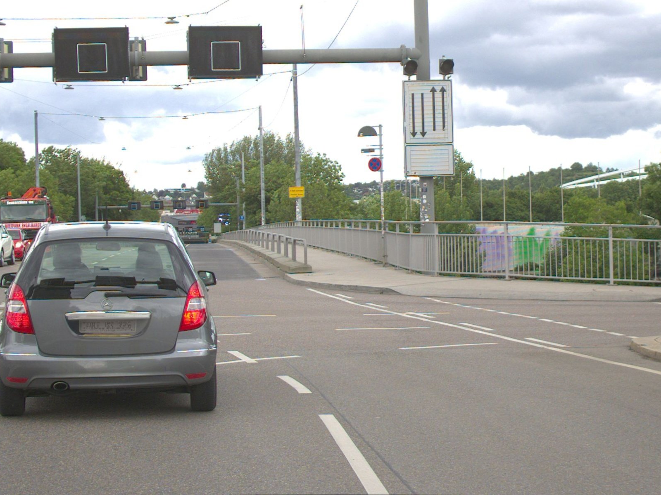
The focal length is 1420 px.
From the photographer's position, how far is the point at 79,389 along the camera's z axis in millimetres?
10432

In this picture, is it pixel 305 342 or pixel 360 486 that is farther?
pixel 305 342

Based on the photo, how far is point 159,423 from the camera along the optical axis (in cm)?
1088

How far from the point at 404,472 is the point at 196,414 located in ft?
9.80

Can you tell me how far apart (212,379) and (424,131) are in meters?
25.1

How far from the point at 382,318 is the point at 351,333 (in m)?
3.52

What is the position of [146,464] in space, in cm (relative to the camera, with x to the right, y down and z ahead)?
(-120, 140, 923)

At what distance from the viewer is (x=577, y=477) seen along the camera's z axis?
8653 millimetres

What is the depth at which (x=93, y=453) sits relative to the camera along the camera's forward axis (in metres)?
9.79

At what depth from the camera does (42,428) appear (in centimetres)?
1076

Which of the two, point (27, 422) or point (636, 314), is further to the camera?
point (636, 314)

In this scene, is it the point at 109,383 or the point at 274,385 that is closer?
the point at 109,383

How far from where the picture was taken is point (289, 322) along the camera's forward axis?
72.9 ft

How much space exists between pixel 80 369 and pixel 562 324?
39.7ft

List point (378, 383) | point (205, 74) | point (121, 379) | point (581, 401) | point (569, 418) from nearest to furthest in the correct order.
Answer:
point (121, 379) < point (569, 418) < point (581, 401) < point (378, 383) < point (205, 74)

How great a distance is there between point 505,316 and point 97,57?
15.1 m

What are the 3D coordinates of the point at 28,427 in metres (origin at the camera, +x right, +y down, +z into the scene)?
(-2.31, 1.37, 10.82)

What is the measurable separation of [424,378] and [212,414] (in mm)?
3671

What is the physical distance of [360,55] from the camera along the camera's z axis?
116ft

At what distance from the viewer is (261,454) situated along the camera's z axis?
959cm

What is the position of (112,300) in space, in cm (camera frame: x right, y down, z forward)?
(-163, 40, 1058)

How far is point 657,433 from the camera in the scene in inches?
412

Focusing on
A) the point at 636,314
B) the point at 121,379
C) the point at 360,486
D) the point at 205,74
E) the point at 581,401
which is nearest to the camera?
the point at 360,486
